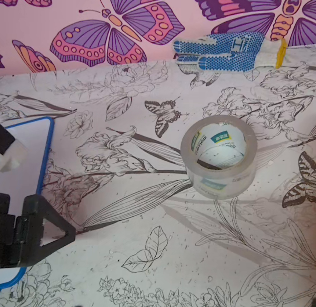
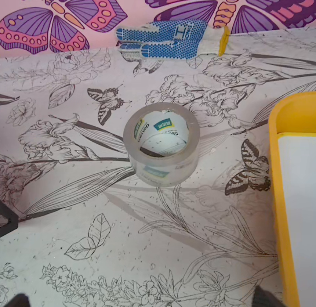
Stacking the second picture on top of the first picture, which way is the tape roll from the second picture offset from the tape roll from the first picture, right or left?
Left
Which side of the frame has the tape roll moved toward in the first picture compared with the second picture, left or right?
Right
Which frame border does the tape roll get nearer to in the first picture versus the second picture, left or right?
Right
